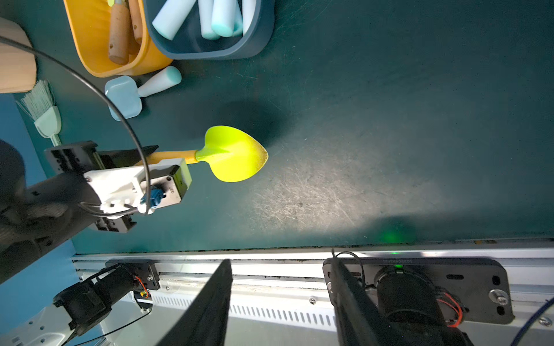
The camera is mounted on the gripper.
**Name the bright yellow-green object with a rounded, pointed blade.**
A toy shovel

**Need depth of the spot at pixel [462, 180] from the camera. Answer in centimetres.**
21.3

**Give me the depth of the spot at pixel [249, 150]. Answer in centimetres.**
23.0

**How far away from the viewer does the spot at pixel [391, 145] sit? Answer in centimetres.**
23.1

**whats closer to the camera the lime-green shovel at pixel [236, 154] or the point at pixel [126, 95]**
lime-green shovel

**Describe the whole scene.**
A robot arm holds a small toy shovel over a dark green work surface. Bins holding tools with brown and pale blue handles sit near the top left, with a pale blue tool lying beside them. Metal rails, cables and other robot hardware run along the bottom, where two dark gripper fingers also poke into view.

